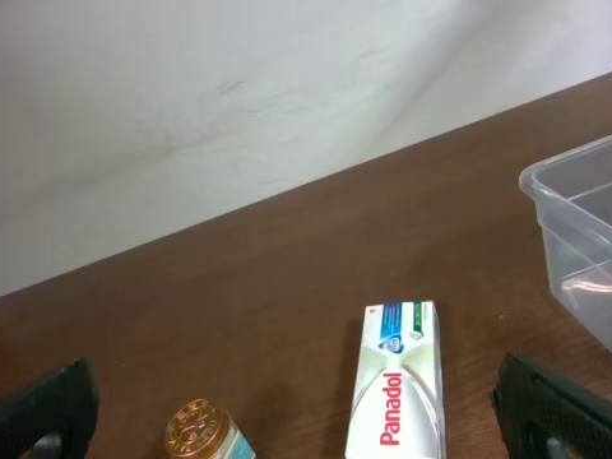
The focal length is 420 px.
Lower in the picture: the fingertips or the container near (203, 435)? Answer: the container near (203, 435)
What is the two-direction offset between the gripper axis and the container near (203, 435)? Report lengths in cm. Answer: left by 5.2; down by 13.0
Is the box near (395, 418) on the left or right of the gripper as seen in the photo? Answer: right
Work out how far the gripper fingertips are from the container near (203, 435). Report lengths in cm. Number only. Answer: 16.4
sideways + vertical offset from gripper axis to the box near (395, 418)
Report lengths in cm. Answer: right by 5.6; down by 12.7
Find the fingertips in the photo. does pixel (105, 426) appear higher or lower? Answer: lower
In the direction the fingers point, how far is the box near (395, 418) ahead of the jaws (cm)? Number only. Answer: 9.3
